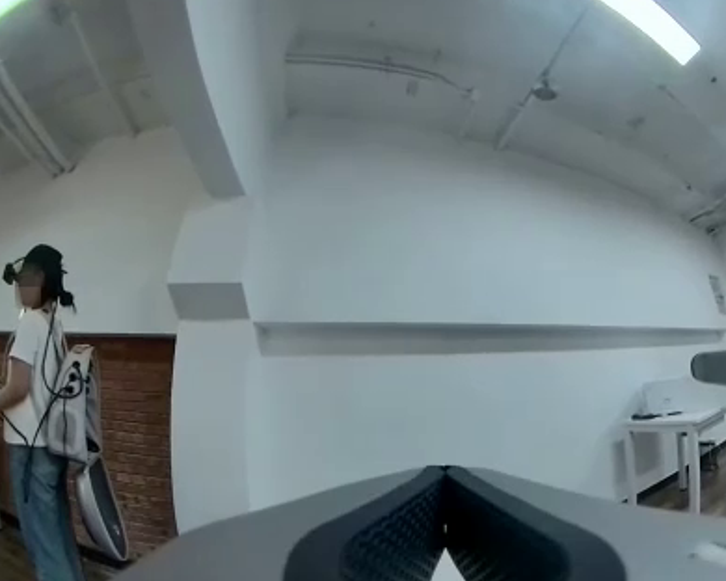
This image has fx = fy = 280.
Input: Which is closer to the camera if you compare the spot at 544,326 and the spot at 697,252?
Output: The spot at 544,326
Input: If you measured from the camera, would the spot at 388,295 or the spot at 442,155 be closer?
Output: The spot at 388,295
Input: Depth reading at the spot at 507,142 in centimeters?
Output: 209 cm
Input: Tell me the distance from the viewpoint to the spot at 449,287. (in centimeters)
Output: 158 cm
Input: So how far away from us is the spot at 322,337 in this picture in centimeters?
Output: 161 cm
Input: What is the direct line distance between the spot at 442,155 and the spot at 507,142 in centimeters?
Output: 67 cm
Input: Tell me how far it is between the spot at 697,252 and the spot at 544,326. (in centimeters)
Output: 288 cm
